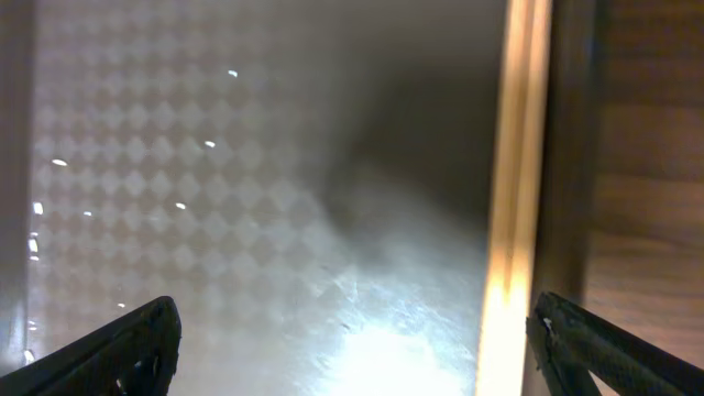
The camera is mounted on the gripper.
depth at the spot at pixel column 567, row 39: 4.8 inches
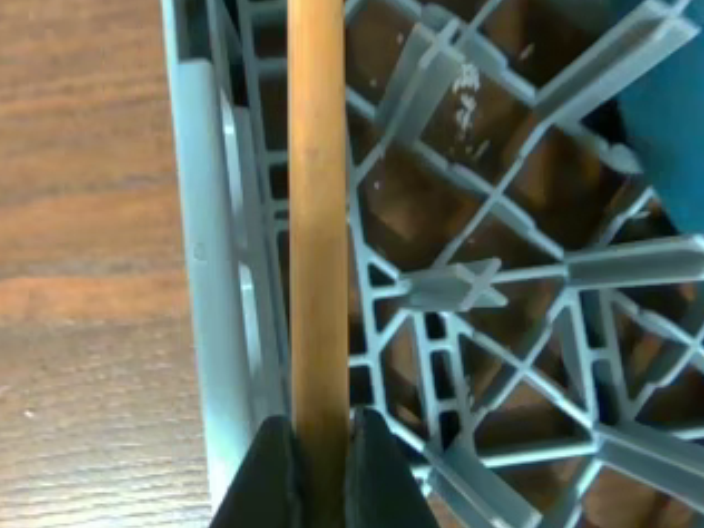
depth at the spot at pixel column 388, row 466: 3.2 inches
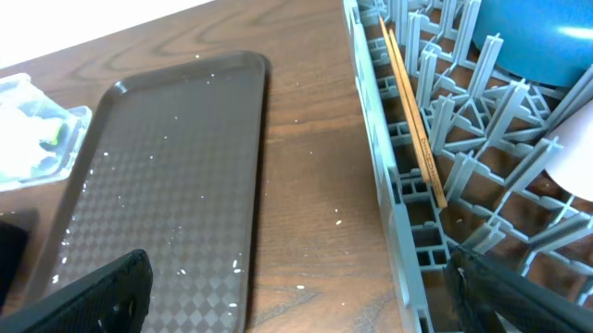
depth at the spot at pixel column 258, row 240: 13.1 inches
